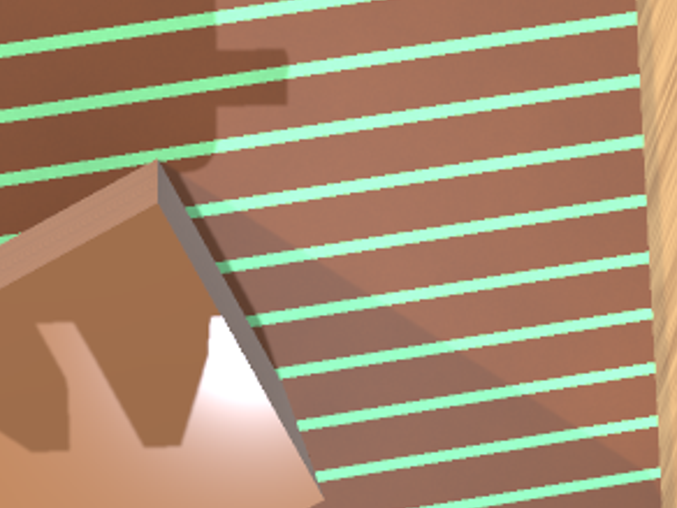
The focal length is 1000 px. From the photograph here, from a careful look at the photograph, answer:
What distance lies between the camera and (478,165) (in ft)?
0.72

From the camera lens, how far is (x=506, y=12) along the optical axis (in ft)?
0.70

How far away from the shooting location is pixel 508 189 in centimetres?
22.1

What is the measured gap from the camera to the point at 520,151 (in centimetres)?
21.9

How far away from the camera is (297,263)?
0.709 ft

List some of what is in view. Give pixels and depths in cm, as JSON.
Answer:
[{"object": "block", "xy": [89, 397], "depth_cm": 15.6}]

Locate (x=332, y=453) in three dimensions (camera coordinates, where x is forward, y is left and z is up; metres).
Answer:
(0.227, 0.001, -0.045)

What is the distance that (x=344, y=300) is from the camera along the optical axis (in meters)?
0.22

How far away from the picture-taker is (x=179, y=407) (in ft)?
0.52

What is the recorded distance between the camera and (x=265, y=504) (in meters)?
0.17
